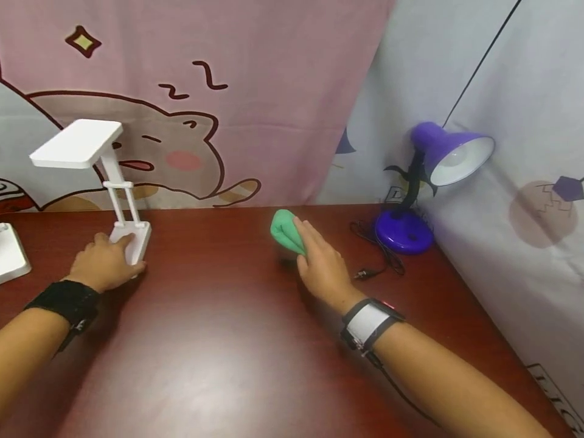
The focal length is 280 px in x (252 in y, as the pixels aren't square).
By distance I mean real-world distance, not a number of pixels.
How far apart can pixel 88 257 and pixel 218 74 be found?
1.257ft

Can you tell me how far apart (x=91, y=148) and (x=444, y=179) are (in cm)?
56.2

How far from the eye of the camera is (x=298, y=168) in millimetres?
630

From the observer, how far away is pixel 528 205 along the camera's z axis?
43.8 centimetres

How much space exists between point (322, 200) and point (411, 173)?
0.219m

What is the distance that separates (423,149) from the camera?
53.4cm

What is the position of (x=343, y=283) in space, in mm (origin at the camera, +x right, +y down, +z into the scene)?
(76, 107, 423)

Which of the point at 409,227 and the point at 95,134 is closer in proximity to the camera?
the point at 95,134

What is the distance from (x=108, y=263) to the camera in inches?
17.30

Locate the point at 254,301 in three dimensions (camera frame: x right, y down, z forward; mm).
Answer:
(-70, 167, 512)

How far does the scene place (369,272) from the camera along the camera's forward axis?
23.85 inches

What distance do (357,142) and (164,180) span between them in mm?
423

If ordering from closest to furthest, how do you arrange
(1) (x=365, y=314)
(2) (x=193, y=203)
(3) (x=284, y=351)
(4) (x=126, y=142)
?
1. (1) (x=365, y=314)
2. (3) (x=284, y=351)
3. (4) (x=126, y=142)
4. (2) (x=193, y=203)

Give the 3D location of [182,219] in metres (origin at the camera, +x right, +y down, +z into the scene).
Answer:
(-0.284, 0.000, 0.718)

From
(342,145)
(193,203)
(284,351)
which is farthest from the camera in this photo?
(193,203)

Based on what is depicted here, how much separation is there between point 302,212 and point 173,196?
33.1cm

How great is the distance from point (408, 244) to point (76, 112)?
704mm

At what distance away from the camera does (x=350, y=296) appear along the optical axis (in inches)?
16.17

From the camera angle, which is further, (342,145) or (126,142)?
(342,145)

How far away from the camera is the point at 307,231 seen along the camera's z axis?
46.9cm

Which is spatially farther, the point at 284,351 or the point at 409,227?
the point at 409,227

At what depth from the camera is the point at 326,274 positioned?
42.8cm

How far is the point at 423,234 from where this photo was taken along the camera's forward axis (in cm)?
69.3
